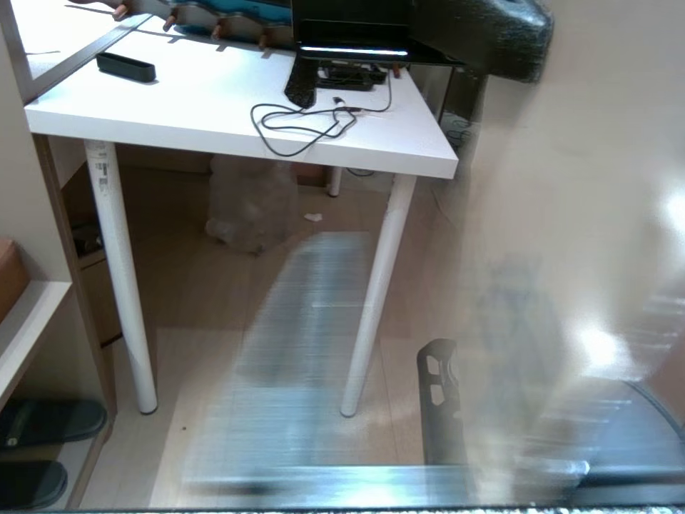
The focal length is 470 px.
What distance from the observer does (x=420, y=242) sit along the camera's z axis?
69.91 inches

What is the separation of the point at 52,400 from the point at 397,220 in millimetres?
778

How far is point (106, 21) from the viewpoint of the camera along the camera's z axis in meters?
0.891

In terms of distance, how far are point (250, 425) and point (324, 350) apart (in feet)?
0.964

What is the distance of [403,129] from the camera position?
0.728 m

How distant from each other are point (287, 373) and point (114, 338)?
17.87 inches

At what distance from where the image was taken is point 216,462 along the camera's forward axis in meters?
1.013

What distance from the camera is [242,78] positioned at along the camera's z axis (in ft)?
2.646

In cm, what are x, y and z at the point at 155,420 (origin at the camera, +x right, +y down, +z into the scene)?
(-42.6, 37.2, 107.0)

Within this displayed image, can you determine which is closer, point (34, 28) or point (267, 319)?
point (34, 28)

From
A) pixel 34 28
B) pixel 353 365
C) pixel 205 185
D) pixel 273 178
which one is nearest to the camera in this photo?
pixel 34 28

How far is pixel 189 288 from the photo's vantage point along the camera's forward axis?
1.400m

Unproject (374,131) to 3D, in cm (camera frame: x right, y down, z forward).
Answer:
(5.0, -19.0, 70.4)

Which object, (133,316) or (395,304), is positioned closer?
(133,316)

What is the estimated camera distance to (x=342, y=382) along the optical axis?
121.4 centimetres

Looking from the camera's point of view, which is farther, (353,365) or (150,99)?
(353,365)

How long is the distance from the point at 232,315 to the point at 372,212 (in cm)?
78.1

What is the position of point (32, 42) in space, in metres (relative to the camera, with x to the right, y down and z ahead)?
(-0.482, -0.334, 0.749)

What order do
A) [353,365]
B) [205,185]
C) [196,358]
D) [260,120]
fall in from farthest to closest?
[205,185]
[196,358]
[353,365]
[260,120]

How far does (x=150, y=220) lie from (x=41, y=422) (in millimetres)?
838

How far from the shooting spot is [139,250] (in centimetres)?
149.4

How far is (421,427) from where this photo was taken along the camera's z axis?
3.762 ft

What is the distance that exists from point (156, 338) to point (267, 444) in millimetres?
428
